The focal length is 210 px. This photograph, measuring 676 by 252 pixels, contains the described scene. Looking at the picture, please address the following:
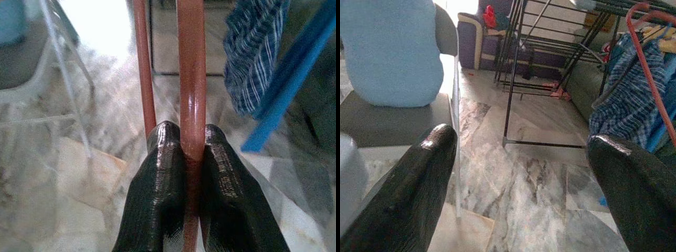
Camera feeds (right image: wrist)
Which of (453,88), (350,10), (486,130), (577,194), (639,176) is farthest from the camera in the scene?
(486,130)

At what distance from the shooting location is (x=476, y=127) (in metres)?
1.363

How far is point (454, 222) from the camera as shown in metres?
0.869

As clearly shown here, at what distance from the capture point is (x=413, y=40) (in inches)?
26.59

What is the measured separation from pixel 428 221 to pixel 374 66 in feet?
2.440

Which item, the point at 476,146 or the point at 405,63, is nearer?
the point at 405,63

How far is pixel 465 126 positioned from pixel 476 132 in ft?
0.285

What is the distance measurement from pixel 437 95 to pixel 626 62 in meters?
0.719

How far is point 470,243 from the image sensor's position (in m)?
0.820

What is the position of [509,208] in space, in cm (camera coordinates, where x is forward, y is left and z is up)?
(96.8, 0.2, -37.4)

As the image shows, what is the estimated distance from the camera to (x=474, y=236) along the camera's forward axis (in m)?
0.843

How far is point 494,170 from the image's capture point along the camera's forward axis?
44.30 inches

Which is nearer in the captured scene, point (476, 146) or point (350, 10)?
point (350, 10)

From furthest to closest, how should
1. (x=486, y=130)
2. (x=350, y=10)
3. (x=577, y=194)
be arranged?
(x=486, y=130) > (x=577, y=194) > (x=350, y=10)

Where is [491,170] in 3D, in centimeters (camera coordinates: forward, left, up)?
(112.1, 9.2, -23.2)

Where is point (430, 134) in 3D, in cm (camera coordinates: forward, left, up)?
(8.3, 3.1, -0.3)

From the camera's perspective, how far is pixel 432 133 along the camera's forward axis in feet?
0.278

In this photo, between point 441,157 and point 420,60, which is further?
point 420,60

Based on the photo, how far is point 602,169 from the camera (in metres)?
0.090

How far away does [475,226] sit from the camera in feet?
2.877

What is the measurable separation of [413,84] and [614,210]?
2.476 ft

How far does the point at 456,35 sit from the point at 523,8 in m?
0.518

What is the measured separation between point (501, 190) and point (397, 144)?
57.4 centimetres
